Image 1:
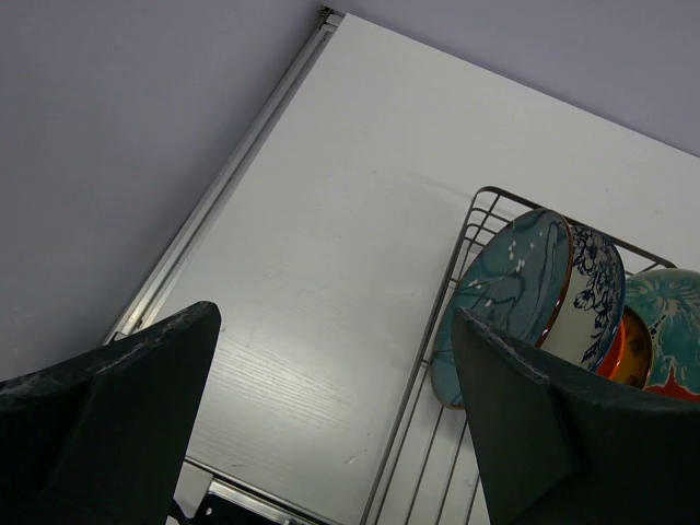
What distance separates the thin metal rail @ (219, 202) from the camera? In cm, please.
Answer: 55.8
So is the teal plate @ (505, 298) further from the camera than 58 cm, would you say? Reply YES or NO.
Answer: NO
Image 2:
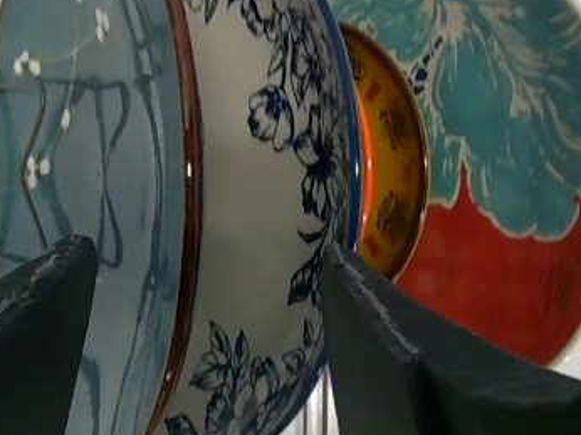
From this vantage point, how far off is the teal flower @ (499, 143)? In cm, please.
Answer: 27.6
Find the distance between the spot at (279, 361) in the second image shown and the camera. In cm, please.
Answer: 20.5
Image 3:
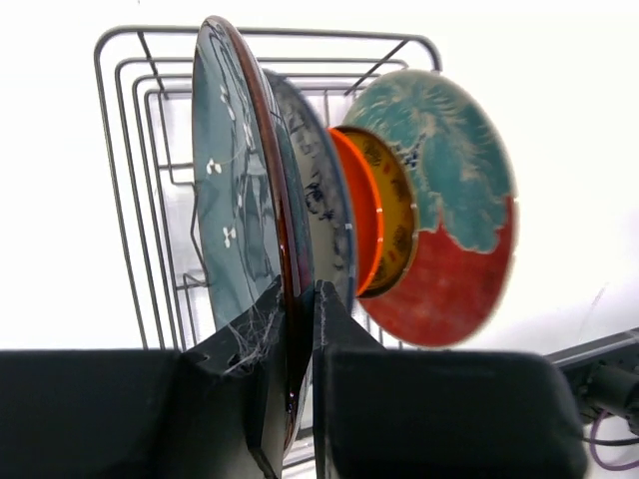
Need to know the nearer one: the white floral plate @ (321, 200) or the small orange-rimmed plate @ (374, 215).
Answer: white floral plate
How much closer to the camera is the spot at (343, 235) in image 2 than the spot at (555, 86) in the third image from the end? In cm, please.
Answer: 51.6
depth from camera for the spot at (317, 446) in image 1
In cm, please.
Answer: 45.0
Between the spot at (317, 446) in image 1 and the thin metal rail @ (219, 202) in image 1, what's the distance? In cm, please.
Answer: 32.3
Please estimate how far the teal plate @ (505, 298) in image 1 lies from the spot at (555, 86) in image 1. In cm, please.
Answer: 48.8
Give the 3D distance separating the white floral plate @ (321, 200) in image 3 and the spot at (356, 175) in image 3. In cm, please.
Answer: 6.5
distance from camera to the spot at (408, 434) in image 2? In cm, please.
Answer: 7.7
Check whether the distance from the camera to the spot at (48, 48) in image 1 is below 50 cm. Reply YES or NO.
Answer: YES
